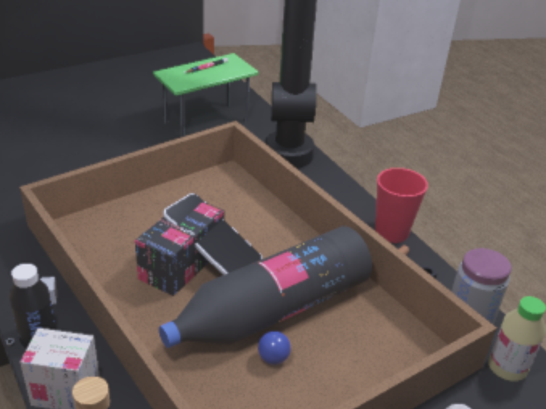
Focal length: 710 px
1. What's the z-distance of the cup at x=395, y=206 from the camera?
43.3 inches
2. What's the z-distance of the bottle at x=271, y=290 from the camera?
36.5 inches
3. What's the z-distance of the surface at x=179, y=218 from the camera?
40.9 inches
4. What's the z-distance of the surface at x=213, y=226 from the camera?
41.3 inches
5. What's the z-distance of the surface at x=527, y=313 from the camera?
34.6 inches
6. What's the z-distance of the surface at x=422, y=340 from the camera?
38.4 inches
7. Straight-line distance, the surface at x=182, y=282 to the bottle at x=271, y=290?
6.4 inches
